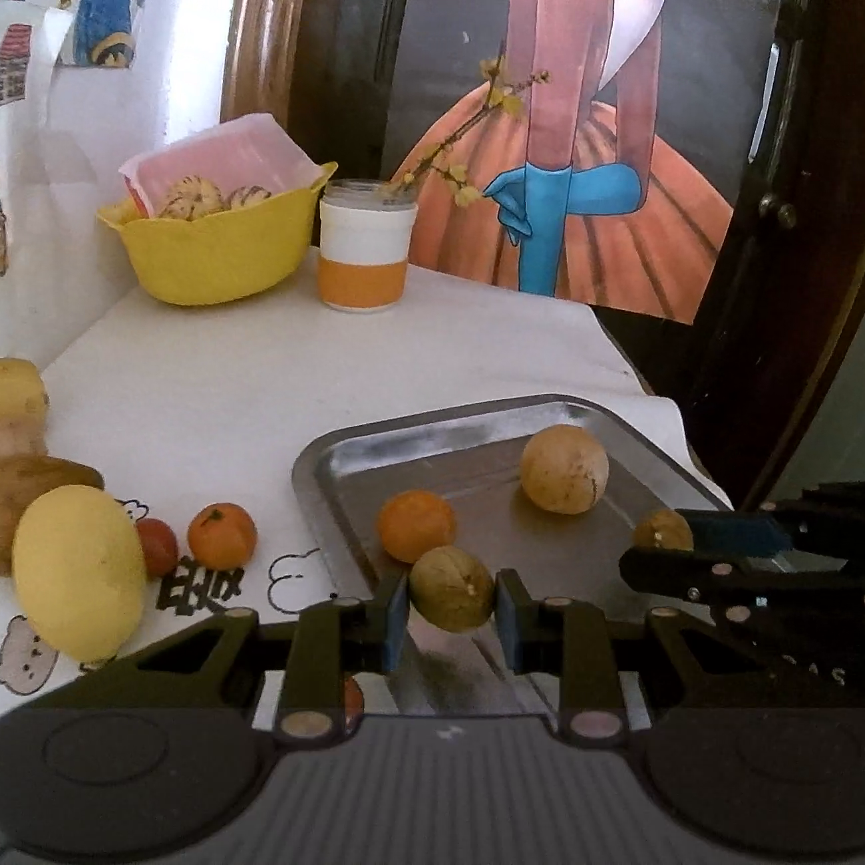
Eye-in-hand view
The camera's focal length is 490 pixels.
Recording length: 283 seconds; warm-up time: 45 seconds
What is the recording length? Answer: 283 seconds
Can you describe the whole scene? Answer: A table with a white covering holds assorted fruits, a metal tray, a yellow basket and a white and orange jar. A black gripper in the foreground grasps a round brownish object, and a second dark gripper reaches in from the right. Behind the table is a painting of a figure with blue gloves and an orange skirt.
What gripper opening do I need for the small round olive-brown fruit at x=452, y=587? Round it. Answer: 1 inch
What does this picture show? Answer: A black gripper holds a small round brownish object above a metal tray on a white-covered table with various fruits, a yellow basket and a jar.
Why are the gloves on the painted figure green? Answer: The painted figure's gloves are blue, not green.
